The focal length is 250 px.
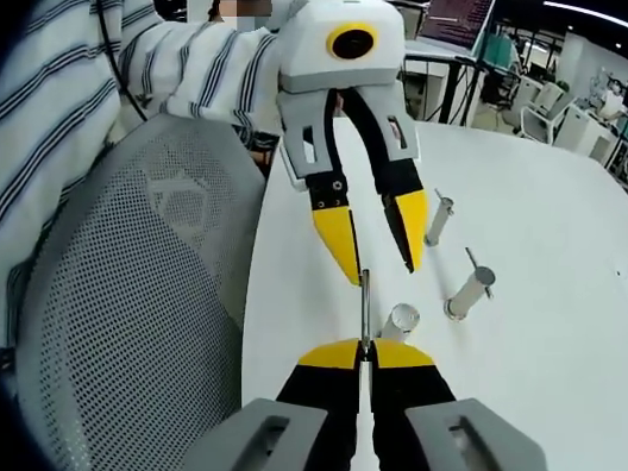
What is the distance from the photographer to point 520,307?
196 millimetres

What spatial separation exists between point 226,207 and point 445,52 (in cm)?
59.6

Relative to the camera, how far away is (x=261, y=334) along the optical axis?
20.8cm

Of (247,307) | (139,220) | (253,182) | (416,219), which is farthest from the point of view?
(253,182)

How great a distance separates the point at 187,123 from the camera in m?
0.236

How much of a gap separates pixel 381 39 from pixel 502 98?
457.2cm

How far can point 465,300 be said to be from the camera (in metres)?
0.180

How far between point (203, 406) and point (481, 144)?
639 mm

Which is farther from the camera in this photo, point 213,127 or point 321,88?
point 213,127

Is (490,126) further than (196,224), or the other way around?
(490,126)

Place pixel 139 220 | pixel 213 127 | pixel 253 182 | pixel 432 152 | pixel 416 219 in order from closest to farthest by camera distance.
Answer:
1. pixel 416 219
2. pixel 139 220
3. pixel 213 127
4. pixel 253 182
5. pixel 432 152

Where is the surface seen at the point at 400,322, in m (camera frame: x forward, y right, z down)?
(0.145, 0.053, 0.056)

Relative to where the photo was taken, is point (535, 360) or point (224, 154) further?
point (224, 154)

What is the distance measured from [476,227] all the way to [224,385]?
1.121 ft

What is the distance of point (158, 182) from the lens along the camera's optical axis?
0.196 meters

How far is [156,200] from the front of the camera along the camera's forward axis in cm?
19.0

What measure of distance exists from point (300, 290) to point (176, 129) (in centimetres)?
21.3

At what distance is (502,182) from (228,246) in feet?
1.455

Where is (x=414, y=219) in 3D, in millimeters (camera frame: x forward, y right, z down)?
(139, 58, -9)

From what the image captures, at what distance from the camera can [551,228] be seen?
0.872 ft

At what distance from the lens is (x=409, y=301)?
22.1 cm

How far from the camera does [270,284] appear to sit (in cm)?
24.4

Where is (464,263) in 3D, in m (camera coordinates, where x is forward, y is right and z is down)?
(0.243, 0.166, 0.033)
